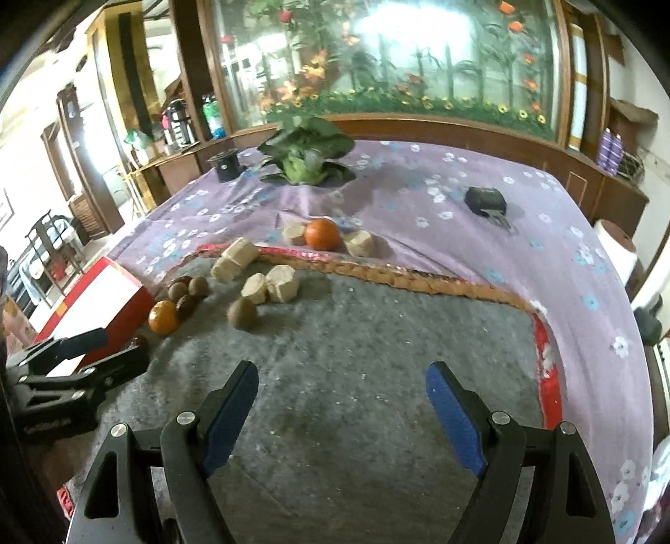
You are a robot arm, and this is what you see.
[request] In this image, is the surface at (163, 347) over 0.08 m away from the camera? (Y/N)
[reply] Y
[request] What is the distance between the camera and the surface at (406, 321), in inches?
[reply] 7.4 in or so.
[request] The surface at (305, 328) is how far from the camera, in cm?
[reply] Somewhere near 19.6 cm.
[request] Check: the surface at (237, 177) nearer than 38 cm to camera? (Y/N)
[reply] N
